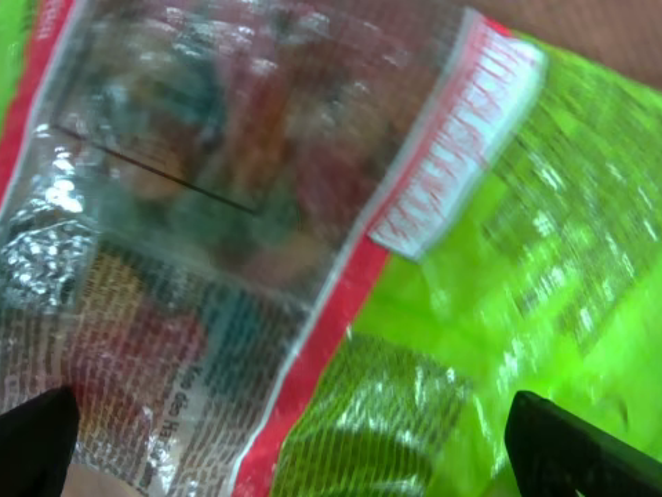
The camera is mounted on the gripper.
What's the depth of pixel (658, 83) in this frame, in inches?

4.5 in or so.

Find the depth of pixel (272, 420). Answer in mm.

Roughly 107 mm.

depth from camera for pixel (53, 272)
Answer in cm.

9.5 cm or so.

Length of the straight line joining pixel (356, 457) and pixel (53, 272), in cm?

That's roughly 8.4 cm.

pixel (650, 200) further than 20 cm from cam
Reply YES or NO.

NO.

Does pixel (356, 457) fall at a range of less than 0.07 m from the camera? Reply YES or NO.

NO.

